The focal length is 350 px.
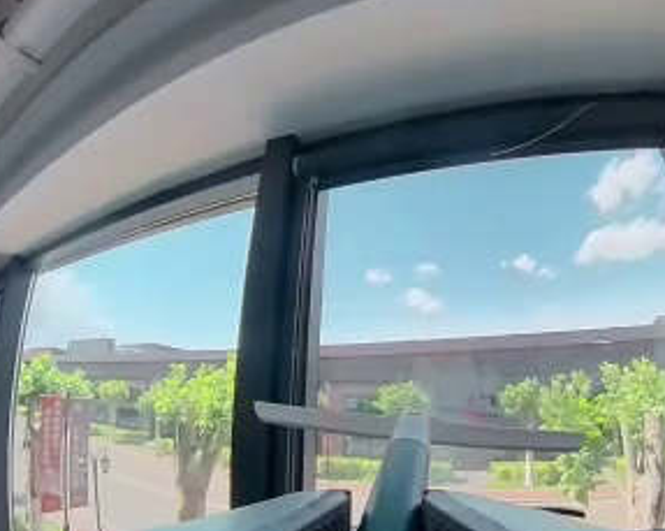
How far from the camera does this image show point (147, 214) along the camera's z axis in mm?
1151

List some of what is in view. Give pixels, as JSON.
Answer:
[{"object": "blade", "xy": [420, 427]}]

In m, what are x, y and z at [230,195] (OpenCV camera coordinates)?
(-0.294, -0.202, 1.018)

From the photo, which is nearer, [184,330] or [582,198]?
[582,198]

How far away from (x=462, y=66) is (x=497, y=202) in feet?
0.94

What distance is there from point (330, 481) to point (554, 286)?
589 millimetres

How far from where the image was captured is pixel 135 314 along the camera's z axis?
41.93 inches

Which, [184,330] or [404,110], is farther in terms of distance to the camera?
[184,330]

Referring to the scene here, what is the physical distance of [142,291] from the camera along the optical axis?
1087mm

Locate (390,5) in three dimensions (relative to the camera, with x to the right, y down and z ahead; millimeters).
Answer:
(82, -440, 530)

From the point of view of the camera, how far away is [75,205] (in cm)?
118.5

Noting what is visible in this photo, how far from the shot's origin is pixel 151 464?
2.777ft

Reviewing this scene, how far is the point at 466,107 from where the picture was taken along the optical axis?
0.70 metres

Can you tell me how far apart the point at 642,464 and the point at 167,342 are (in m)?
1.16

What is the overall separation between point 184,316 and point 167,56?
2.104 ft

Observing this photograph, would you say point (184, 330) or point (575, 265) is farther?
point (184, 330)

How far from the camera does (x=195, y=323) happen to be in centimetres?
93.2

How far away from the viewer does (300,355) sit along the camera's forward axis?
67.3 cm
